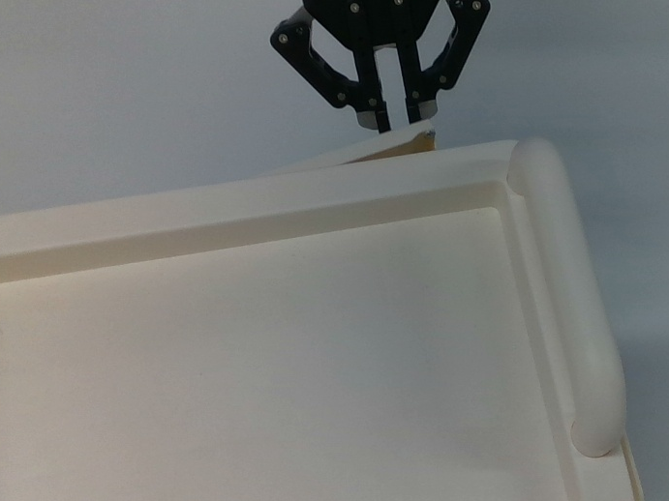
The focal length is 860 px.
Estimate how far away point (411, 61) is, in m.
0.507
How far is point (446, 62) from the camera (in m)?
0.513
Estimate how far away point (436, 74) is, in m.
0.516
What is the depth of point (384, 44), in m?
0.508
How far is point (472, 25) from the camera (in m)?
0.506
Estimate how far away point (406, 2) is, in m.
0.490
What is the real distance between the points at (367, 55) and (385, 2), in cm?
3.2
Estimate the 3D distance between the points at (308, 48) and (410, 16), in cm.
6.4
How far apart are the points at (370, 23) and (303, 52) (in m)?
0.043
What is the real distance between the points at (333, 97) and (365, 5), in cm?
5.8
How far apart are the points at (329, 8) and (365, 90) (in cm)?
5.2
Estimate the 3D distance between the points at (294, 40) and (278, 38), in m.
0.009
